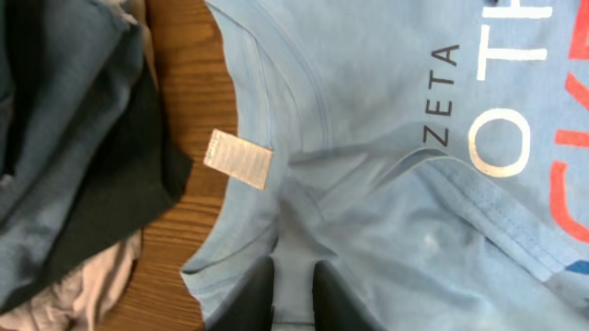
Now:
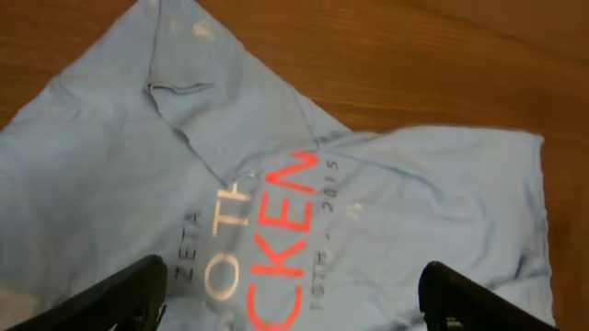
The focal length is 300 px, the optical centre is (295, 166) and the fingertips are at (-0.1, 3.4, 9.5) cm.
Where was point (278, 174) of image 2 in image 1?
out of view
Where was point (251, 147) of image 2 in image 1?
out of view
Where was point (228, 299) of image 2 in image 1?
[513, 177]
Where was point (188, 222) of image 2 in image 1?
[437, 60]
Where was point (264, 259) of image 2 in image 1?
[582, 121]
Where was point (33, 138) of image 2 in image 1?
out of view
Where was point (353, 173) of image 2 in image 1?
out of view
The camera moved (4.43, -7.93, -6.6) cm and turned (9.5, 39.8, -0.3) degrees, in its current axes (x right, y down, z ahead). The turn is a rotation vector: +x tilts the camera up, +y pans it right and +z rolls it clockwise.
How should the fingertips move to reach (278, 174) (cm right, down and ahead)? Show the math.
Match in image 1: out of view, so can't triangulate
Depth by eye ≈ 30.1 cm
Right of the camera = (x − centre x) × depth ÷ focal length = (278 − 295) × 30.1 ÷ 300 = -1.7 cm
Down from the camera = (y − centre y) × depth ÷ focal length = (174 − 166) × 30.1 ÷ 300 = 0.8 cm
Offset = (right, down, depth) − fingertips = (-1.7, 0.8, 30.1) − (-0.1, 3.4, 9.5) = (-1.6, -2.6, 20.6) cm
Between the fingers? no
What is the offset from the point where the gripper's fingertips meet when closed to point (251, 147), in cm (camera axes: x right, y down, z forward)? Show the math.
Match in image 1: out of view, so can't triangulate
Depth by eye ≈ 29.3 cm
Right of the camera = (x − centre x) × depth ÷ focal length = (251 − 295) × 29.3 ÷ 300 = -4.3 cm
Down from the camera = (y − centre y) × depth ÷ focal length = (147 − 166) × 29.3 ÷ 300 = -1.9 cm
Offset = (right, down, depth) − fingertips = (-4.3, -1.9, 29.3) − (-0.1, 3.4, 9.5) = (-4.2, -5.3, 19.8) cm
Between the fingers? no
